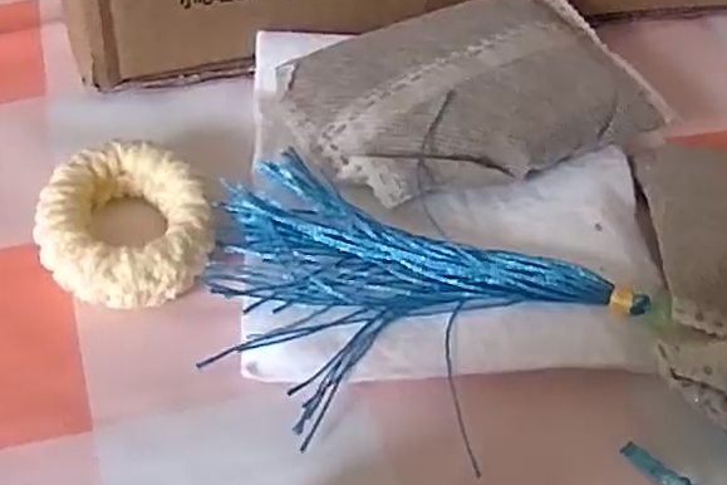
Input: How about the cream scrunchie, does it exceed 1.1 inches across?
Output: yes
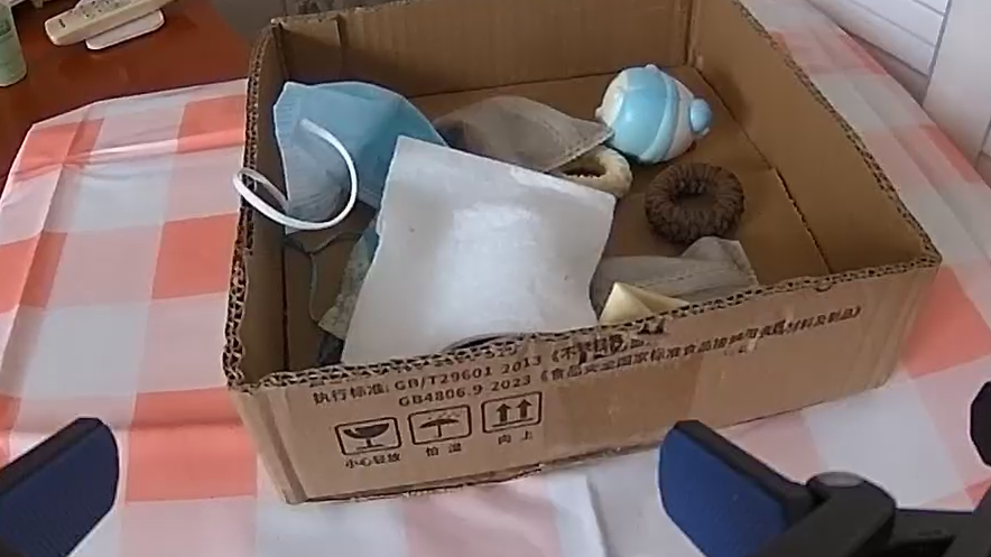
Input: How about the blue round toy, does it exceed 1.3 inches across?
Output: yes
